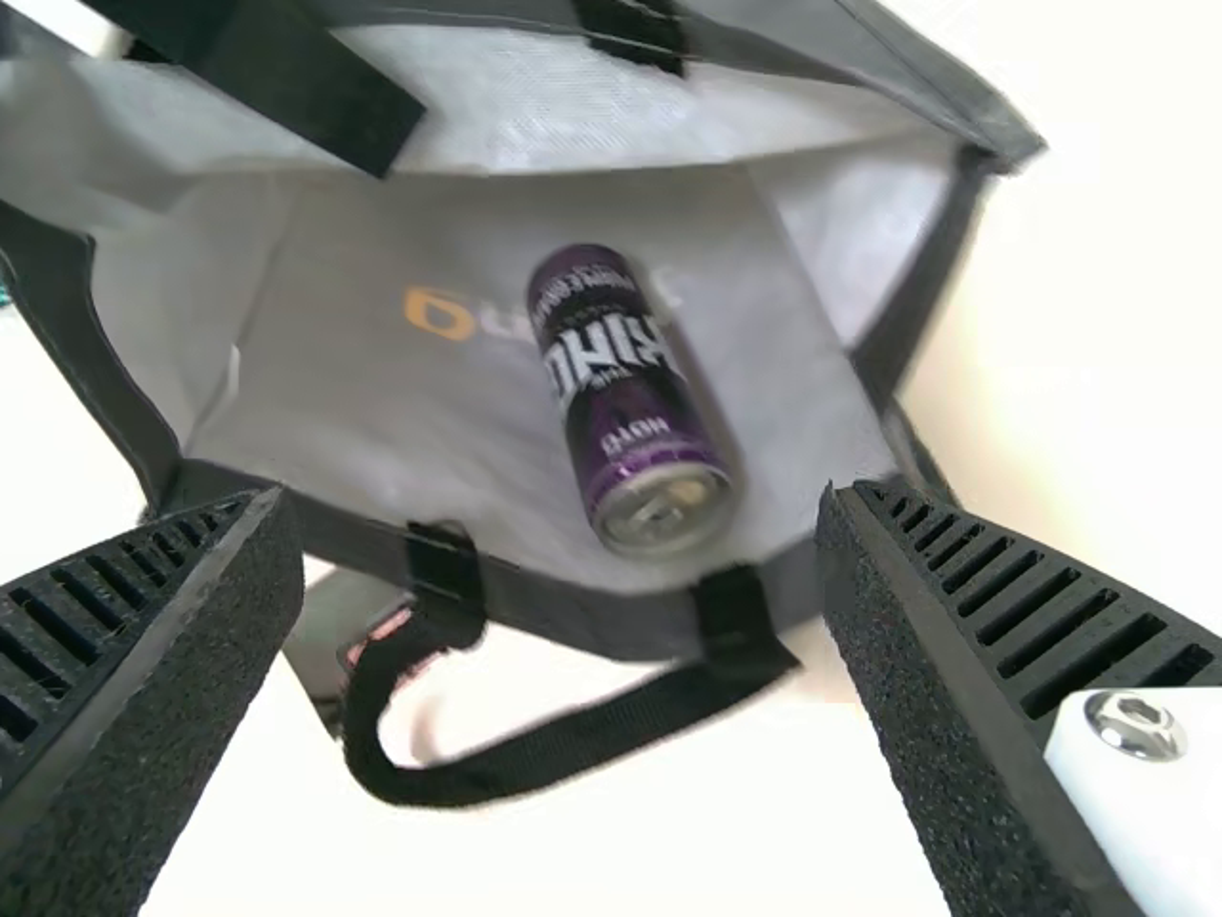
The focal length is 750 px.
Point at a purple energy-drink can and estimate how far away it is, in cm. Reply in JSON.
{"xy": [655, 486], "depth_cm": 27.2}
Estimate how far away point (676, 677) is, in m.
0.308
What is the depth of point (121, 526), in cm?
37.4
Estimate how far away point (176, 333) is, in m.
0.224
